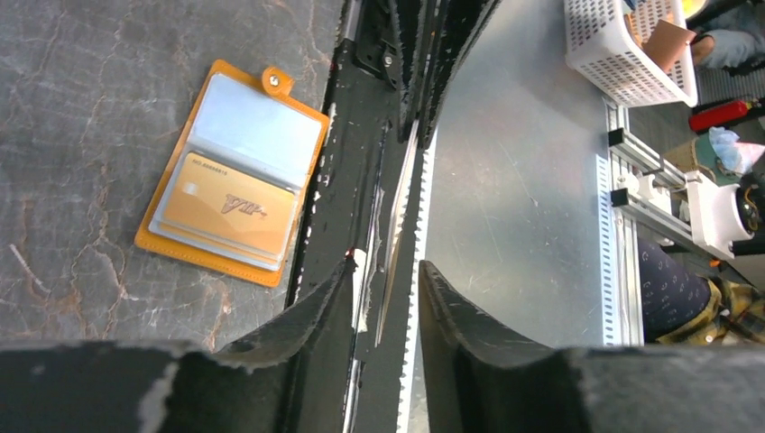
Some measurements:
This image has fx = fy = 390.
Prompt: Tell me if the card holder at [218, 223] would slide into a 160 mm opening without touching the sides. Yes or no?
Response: Yes.

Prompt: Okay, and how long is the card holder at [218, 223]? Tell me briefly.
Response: 161 mm.

